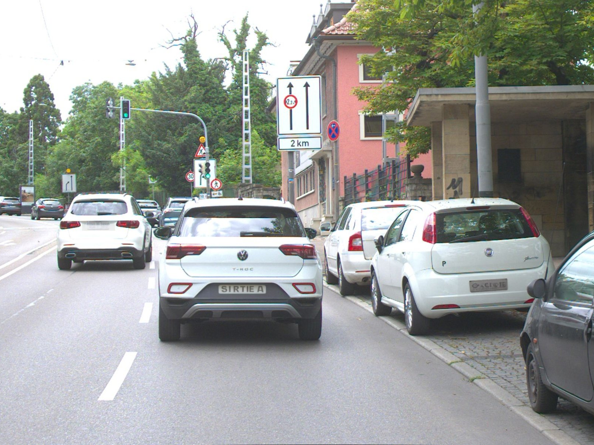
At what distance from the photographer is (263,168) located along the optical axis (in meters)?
66.2

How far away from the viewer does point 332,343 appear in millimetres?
13258

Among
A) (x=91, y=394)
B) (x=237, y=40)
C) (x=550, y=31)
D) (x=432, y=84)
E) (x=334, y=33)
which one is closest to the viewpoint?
(x=91, y=394)

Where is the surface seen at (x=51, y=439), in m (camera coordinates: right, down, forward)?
(-1.60, 1.41, 8.35)

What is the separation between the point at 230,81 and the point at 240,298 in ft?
215

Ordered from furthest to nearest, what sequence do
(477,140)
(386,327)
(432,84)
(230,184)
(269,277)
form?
1. (230,184)
2. (432,84)
3. (477,140)
4. (386,327)
5. (269,277)

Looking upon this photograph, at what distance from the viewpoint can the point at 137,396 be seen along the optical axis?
33.6 feet

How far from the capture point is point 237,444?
8195 mm

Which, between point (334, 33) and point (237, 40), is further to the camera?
point (237, 40)

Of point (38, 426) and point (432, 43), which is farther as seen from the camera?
point (432, 43)

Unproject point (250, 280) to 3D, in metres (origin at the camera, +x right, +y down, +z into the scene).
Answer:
(-0.46, 0.58, 12.69)

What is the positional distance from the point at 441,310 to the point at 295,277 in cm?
192

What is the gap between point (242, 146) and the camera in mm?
76104

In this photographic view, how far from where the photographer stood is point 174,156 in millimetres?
75767

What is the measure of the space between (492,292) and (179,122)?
212 feet

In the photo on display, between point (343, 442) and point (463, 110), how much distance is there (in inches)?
682

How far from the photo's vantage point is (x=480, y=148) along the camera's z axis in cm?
2488

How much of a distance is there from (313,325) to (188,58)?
215 feet

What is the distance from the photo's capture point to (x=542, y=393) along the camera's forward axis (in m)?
9.19

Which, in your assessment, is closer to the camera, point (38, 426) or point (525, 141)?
point (38, 426)

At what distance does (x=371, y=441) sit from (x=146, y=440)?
4.84 feet

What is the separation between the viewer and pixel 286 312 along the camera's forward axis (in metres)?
12.6

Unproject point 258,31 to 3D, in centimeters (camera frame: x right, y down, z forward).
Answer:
(-232, -1149, 7695)
